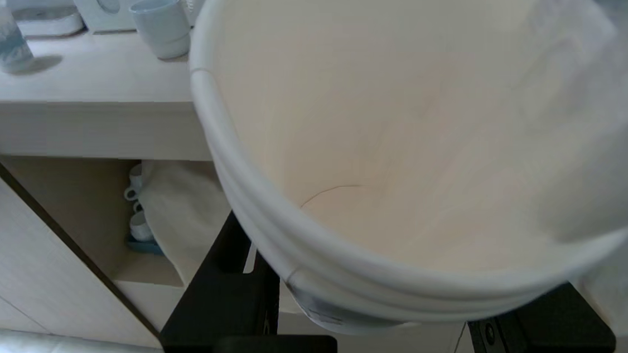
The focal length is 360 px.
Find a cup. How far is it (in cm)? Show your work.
Position in the image: (157, 11)
Endpoints: (140, 35), (187, 18)
Size in the image = sqrt((187 - 140)^2 + (35 - 18)^2) = 50 px
Physical size: about 7.4 cm
Depth = focal length * physical size / size in the image = 360 * 7.4 / 50 = 53.3 cm
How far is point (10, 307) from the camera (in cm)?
106.5
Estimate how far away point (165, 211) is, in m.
0.825
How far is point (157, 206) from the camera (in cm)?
82.9
